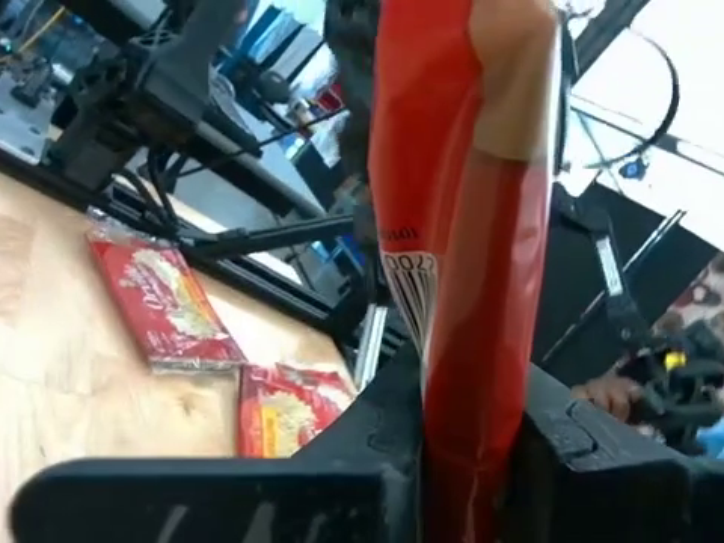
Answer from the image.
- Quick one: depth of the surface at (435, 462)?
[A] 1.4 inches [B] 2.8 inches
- [B] 2.8 inches
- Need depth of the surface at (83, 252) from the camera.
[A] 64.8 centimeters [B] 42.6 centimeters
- [B] 42.6 centimeters
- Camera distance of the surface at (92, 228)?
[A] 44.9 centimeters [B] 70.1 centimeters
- [A] 44.9 centimeters
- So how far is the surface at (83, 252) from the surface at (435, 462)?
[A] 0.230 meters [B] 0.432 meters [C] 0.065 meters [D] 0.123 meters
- [B] 0.432 meters
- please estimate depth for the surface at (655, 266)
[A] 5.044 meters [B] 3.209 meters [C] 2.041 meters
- [C] 2.041 meters
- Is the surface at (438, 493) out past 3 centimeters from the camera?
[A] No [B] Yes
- [B] Yes
